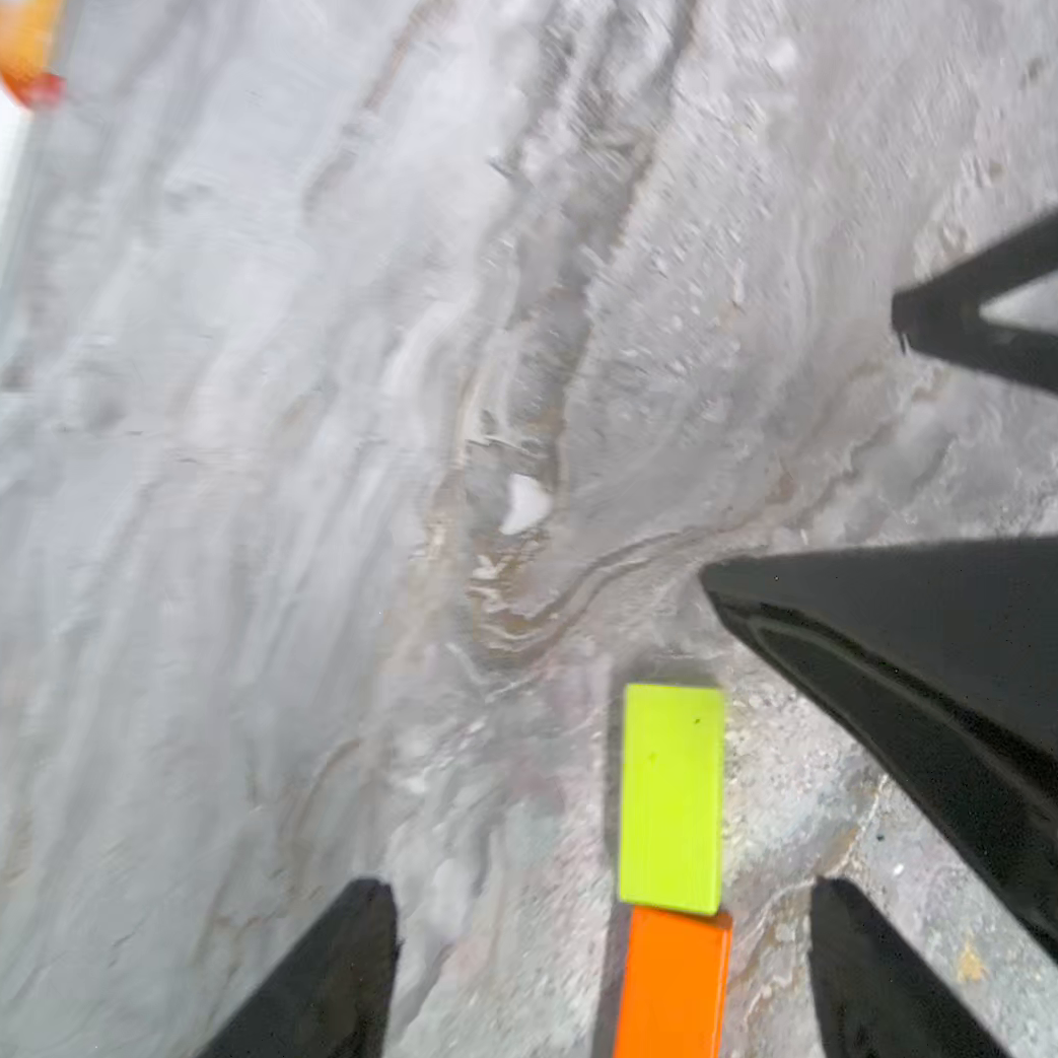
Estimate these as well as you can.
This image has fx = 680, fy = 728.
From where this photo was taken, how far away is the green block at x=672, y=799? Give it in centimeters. about 20.0 centimeters
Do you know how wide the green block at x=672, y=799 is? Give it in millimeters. about 30 millimeters
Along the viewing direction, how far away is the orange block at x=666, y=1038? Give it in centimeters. about 19.3 centimeters
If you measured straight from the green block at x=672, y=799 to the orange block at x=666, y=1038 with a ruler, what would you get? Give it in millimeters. about 62 millimeters
